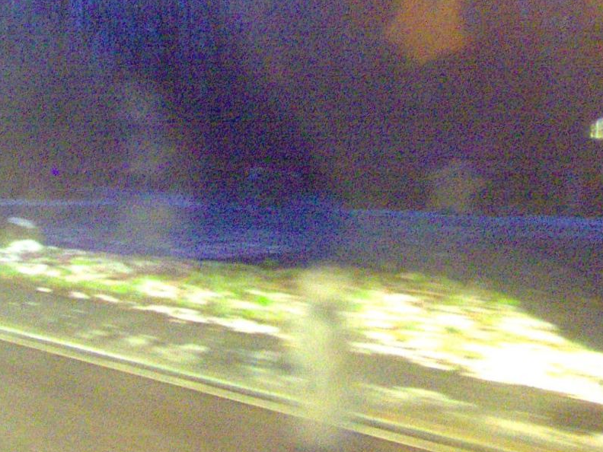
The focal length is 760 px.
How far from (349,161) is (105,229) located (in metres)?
30.4

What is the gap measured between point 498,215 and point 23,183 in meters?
22.8

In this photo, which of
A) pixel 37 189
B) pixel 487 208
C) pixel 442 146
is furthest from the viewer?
pixel 442 146

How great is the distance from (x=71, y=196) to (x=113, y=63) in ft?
88.2

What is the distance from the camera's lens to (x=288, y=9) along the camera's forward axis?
5419 cm

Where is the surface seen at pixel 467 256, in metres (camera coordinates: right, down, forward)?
(3.05, 0.51, 14.97)

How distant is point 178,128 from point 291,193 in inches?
877

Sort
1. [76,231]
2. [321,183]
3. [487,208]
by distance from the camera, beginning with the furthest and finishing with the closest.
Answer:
1. [321,183]
2. [487,208]
3. [76,231]

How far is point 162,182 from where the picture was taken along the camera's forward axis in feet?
234

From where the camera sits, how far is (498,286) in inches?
428

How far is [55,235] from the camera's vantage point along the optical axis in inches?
703

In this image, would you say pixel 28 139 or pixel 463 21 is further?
pixel 28 139

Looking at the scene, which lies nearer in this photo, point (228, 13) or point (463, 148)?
point (463, 148)

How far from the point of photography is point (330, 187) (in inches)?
1960

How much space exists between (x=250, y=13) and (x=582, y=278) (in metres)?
41.9

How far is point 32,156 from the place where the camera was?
38301 millimetres

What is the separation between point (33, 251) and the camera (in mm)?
12038

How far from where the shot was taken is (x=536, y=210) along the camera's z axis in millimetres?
39745

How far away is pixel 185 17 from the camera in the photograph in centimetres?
5203

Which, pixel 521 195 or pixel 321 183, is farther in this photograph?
pixel 321 183

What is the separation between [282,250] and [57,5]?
54.1m

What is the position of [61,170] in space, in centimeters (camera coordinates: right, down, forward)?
(-1278, -282, 3917)

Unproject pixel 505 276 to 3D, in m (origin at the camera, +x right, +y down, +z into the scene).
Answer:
(2.95, 0.70, 11.89)
